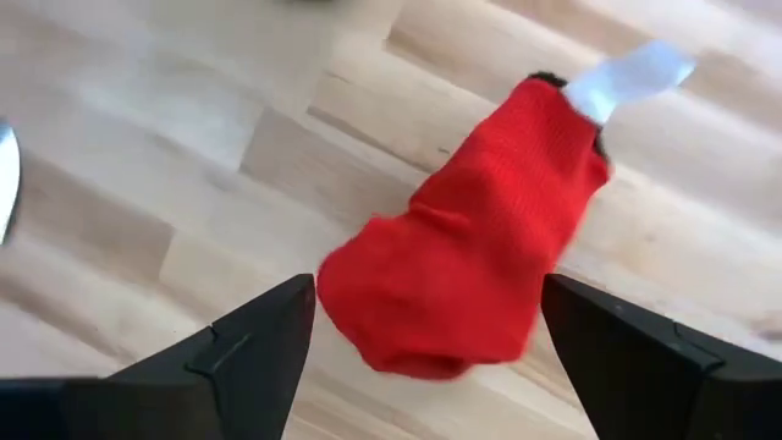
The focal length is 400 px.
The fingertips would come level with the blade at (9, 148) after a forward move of 4.8 inches.
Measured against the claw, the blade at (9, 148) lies left.
